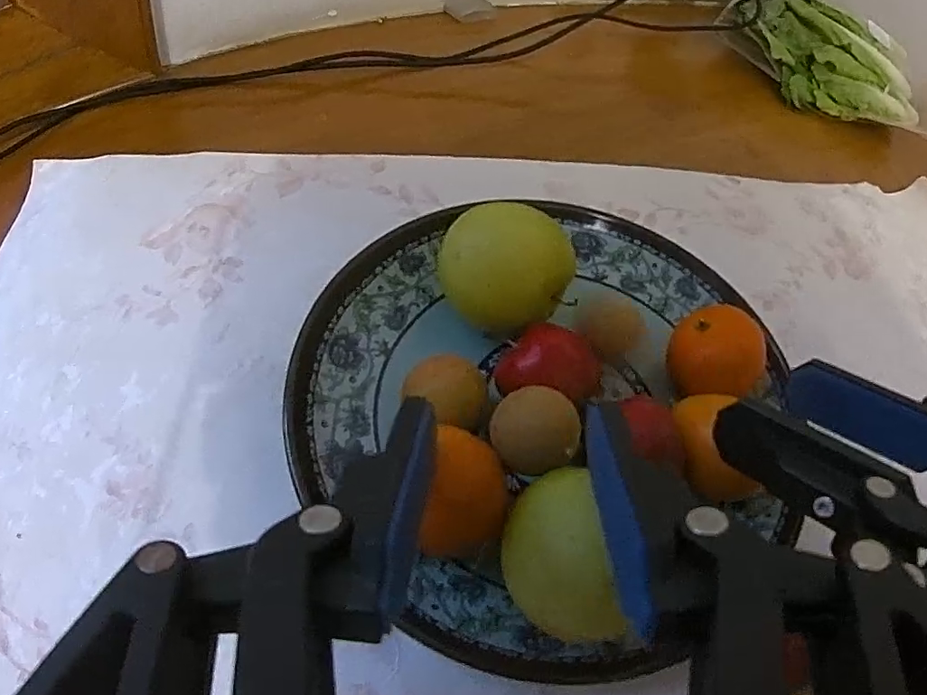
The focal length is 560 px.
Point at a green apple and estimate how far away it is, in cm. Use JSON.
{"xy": [508, 260], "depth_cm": 17.2}
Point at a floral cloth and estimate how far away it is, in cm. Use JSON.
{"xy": [111, 390], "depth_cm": 15.3}
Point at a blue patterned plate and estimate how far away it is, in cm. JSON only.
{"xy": [382, 313], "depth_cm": 18.8}
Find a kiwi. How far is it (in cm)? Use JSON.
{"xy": [538, 423], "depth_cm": 14.5}
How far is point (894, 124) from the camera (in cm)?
40.9
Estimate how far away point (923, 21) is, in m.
0.490
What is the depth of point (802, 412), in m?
0.152
